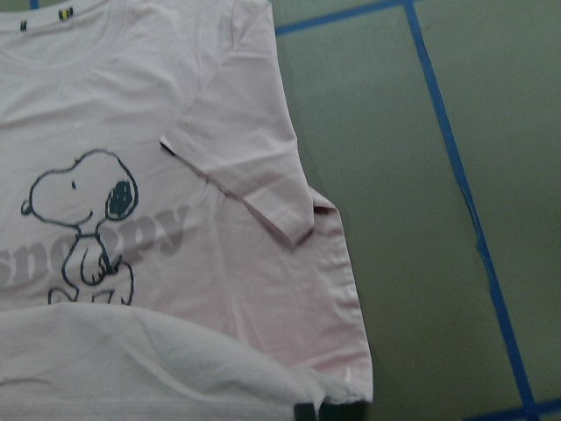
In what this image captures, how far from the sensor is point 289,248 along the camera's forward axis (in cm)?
38.1

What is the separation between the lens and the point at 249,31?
425mm

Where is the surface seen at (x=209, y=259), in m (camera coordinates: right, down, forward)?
(-0.068, 0.047, 0.383)

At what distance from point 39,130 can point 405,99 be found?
37.7 centimetres

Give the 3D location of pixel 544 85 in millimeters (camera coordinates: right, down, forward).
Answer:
(254, -120, 390)

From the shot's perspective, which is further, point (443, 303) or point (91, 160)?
point (91, 160)

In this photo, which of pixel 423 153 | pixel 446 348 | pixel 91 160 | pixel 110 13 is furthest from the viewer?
pixel 110 13

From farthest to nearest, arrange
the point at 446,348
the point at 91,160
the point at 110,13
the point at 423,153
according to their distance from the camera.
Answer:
the point at 110,13, the point at 91,160, the point at 423,153, the point at 446,348

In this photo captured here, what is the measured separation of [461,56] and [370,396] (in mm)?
330

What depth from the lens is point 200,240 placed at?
1.270 feet

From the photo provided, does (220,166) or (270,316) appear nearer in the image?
(270,316)

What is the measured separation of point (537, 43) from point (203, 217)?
0.370m

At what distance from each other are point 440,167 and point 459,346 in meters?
0.162

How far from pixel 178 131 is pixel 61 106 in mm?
132

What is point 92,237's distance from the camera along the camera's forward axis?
0.397 meters

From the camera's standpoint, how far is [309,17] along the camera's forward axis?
0.423 meters

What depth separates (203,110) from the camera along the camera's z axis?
41.1 cm

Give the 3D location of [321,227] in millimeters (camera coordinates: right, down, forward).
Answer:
(37, 17, 382)

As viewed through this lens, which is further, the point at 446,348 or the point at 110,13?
the point at 110,13

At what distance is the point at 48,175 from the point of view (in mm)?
413

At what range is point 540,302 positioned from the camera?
0.355 m

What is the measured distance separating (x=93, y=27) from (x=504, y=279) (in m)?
0.486

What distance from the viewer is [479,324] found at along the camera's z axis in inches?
14.00
